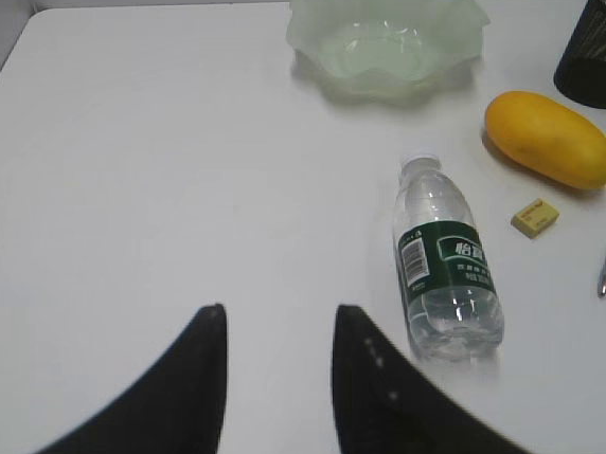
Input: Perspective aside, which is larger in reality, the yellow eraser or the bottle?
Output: the bottle
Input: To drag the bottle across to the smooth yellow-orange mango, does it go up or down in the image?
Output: up
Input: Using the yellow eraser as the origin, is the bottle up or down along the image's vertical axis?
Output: down
